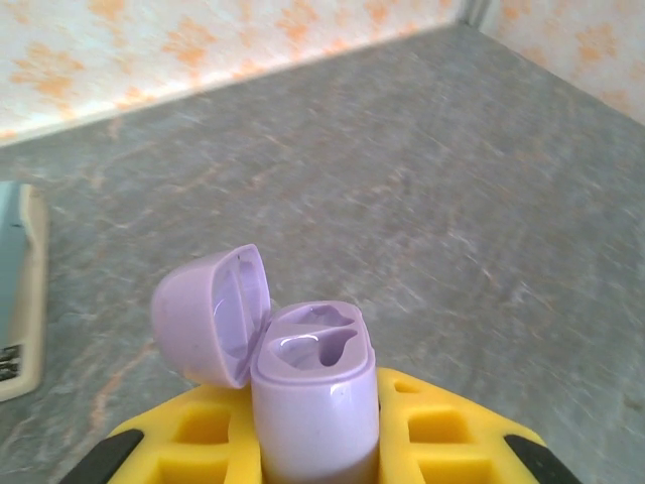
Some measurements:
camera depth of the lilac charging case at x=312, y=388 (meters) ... 0.05
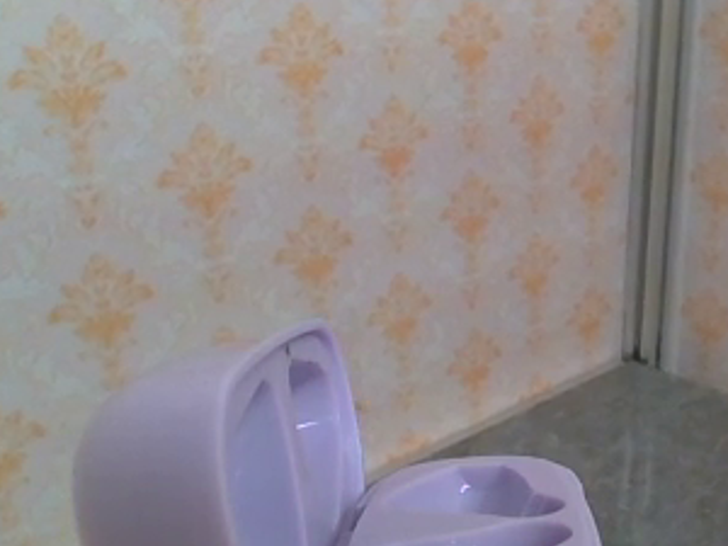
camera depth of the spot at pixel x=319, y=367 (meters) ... 0.09
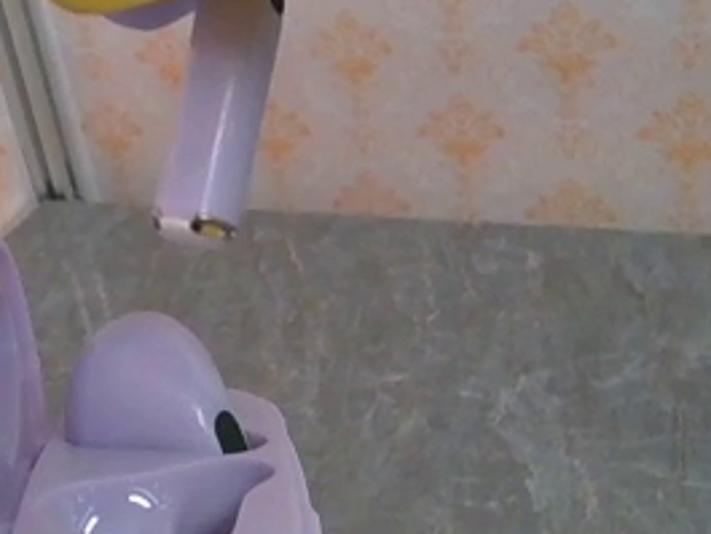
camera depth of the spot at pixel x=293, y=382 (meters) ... 0.58
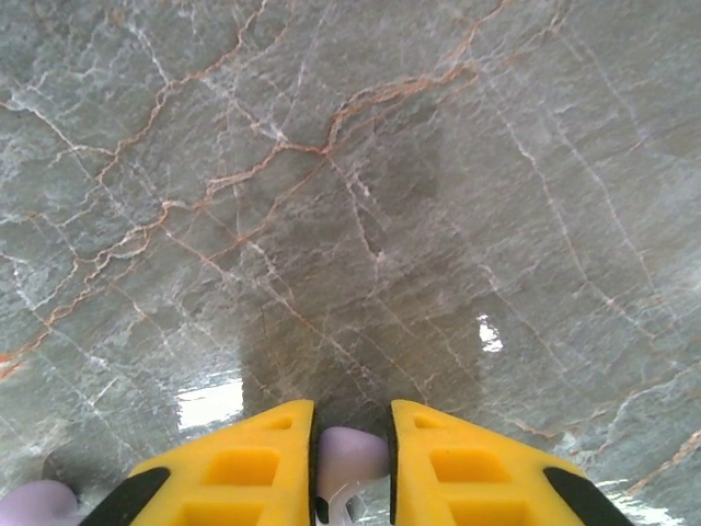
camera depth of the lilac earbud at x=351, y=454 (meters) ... 0.09
